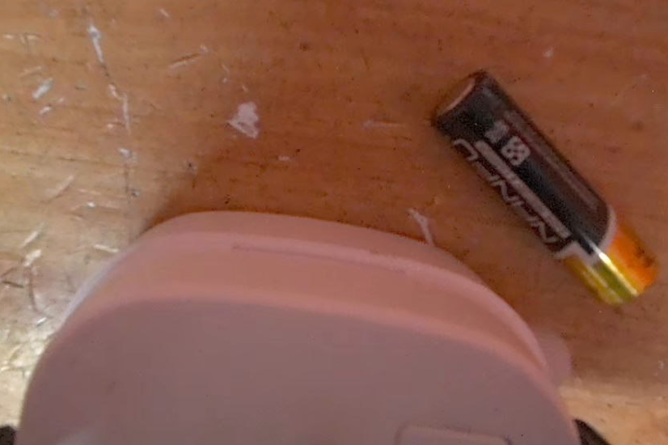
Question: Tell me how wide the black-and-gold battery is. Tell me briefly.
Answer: About 0.012m, judging by the image.

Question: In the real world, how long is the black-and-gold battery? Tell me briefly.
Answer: About 0.050m, I think.

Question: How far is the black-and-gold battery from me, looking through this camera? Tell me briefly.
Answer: Roughly 0.099m.

